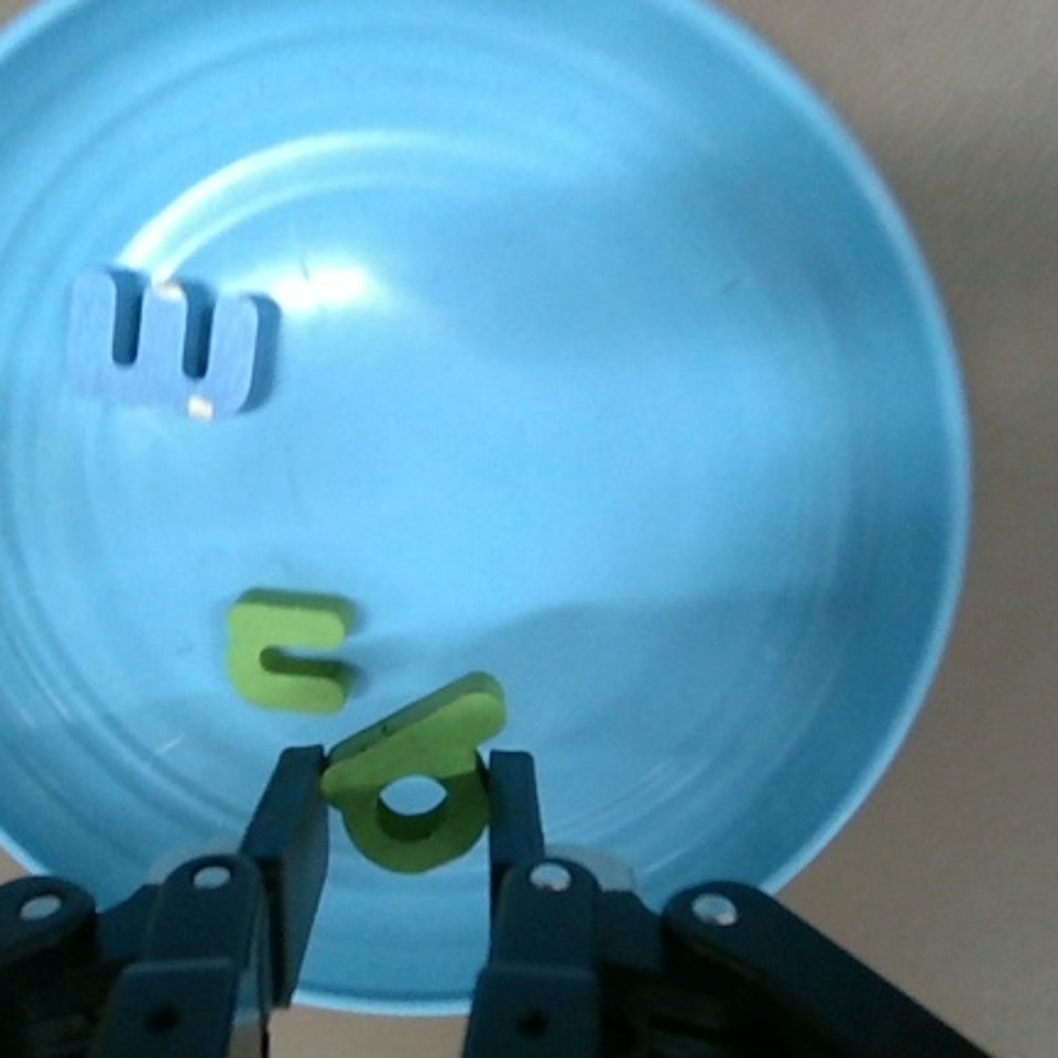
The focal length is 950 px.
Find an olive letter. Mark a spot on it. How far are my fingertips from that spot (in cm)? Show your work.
Where the fingertips would meet: pixel (403, 839), depth ≈ 16.4 cm
Olive letter: pixel (437, 735), depth ≈ 14.7 cm
Forward = object depth − fingertip depth = 14.7 − 16.4 = -1.7 cm
Right of the fingertips ≈ 0.6 cm
Down from the fingertips ≈ -2.3 cm
Distance = √(forward² + right² + down²) = √((-1.7)² + 0.6² + (-2.3)²) = 2.9 cm
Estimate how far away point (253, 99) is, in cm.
16.6
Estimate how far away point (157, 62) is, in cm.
16.0
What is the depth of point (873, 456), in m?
0.163
